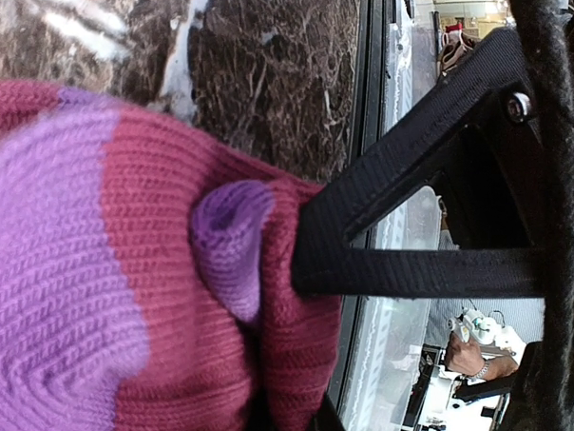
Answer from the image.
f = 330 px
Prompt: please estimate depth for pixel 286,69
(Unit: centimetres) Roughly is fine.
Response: 10 centimeters

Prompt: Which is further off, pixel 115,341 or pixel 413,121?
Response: pixel 413,121

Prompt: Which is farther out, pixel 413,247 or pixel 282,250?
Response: pixel 413,247

